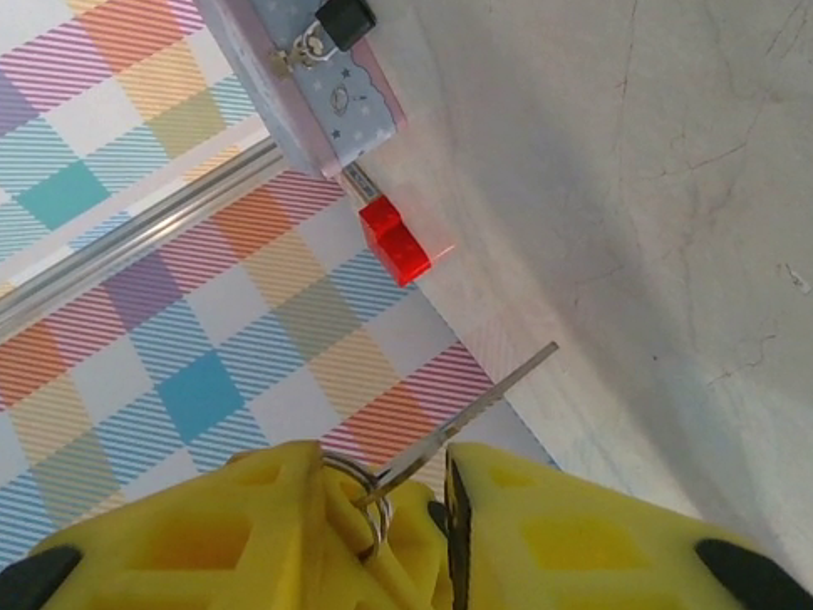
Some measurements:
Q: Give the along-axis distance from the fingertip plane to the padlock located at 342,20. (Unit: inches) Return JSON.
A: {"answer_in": 14.6}
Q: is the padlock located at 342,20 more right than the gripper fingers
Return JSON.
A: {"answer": false}
